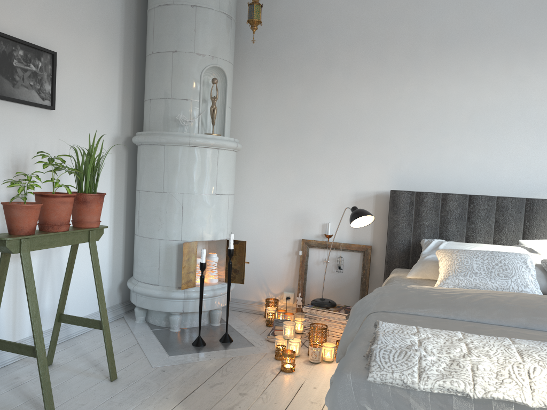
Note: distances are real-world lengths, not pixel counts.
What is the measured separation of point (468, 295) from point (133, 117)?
102 inches

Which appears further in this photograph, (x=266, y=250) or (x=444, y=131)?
(x=266, y=250)

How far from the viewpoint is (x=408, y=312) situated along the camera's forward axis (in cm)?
200

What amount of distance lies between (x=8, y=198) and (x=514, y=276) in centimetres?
268

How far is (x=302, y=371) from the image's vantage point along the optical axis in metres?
2.68

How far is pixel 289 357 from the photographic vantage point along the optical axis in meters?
2.65

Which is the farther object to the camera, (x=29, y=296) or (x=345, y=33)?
(x=345, y=33)

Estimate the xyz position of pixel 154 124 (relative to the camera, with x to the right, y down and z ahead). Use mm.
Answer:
(-809, -604, 3210)

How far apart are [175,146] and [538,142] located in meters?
2.38

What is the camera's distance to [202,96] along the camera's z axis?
10.8 feet

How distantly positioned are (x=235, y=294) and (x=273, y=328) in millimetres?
711

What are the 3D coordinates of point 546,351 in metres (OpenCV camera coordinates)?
(0.81, 0.41, 1.41)

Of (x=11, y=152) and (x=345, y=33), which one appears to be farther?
(x=345, y=33)

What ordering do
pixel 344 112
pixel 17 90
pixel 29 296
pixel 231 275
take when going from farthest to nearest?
pixel 344 112
pixel 231 275
pixel 17 90
pixel 29 296

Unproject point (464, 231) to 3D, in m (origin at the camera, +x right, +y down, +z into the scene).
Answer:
(1.26, 0.12, 3.13)

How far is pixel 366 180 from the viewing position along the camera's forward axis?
11.4 ft

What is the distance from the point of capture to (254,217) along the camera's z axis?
12.4ft

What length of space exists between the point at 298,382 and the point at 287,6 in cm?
270

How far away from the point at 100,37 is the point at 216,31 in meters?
0.76

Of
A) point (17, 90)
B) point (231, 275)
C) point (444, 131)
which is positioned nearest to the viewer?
point (17, 90)

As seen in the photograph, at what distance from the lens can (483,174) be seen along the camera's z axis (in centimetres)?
322

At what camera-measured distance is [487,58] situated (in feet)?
10.4

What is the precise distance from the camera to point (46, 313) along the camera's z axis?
2.85 m
